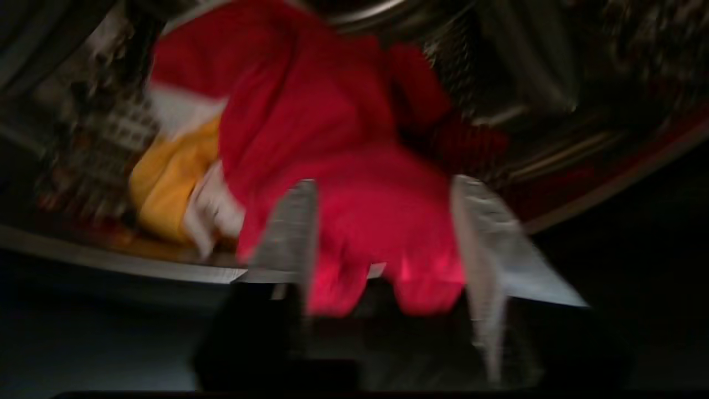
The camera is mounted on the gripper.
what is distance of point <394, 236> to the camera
Approximately 230 mm.
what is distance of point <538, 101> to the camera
Approximately 307 mm.
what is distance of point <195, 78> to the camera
Approximately 279 mm.
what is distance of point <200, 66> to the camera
Approximately 281 mm.
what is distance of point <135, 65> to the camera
Approximately 351 mm.
